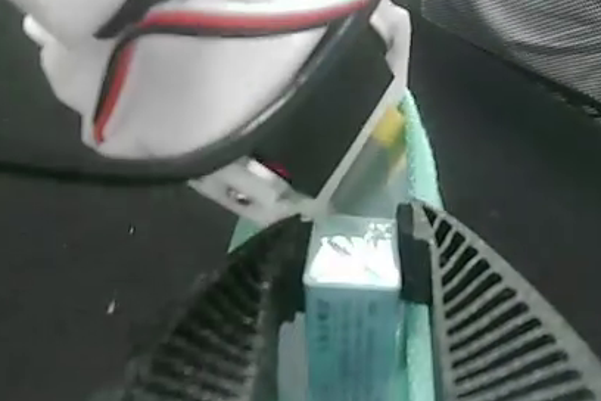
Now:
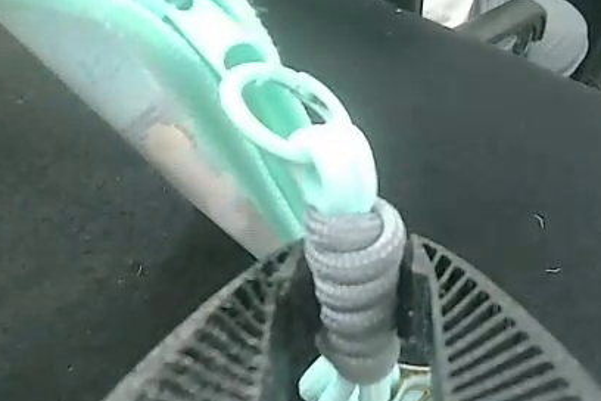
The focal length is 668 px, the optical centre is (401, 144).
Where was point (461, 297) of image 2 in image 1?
on the gripper
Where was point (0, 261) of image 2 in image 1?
out of view
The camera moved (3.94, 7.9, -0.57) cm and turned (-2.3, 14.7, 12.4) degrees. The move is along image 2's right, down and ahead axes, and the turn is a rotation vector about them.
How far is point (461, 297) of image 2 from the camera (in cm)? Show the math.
In image 1: it moves with the camera, so can't triangulate
Estimated depth ≈ 11.6 cm
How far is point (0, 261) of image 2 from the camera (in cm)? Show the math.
In image 1: out of view, so can't triangulate
Estimated depth ≈ 26.9 cm
